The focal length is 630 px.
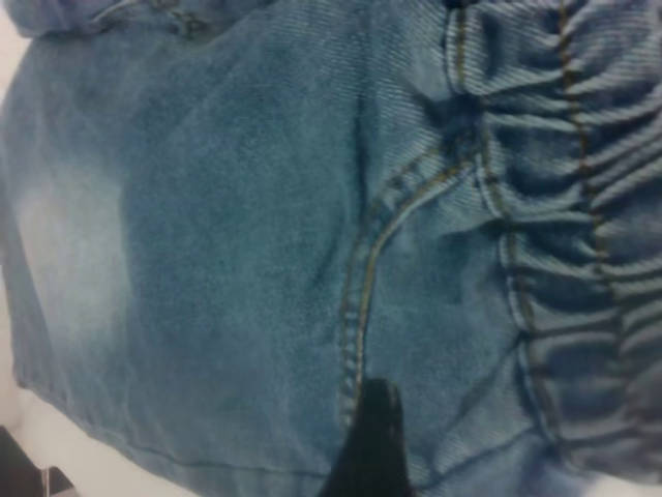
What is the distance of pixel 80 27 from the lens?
0.296 metres

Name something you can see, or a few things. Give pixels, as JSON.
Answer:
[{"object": "pocket stitching", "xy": [356, 310]}]

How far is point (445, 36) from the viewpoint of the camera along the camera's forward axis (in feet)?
0.474

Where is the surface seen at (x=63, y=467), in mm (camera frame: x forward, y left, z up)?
(440, 181, -148)

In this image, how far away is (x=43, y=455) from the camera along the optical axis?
469mm

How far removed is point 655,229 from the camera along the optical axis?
0.418 ft

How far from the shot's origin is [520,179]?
0.469 ft

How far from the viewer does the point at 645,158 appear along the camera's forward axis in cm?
12.6

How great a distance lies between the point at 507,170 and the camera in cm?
14.4

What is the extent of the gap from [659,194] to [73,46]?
0.900 feet

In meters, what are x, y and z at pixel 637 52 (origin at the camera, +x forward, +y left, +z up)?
(0.121, -0.060, 0.039)

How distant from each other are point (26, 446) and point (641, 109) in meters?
0.514

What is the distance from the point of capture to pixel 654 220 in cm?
12.7
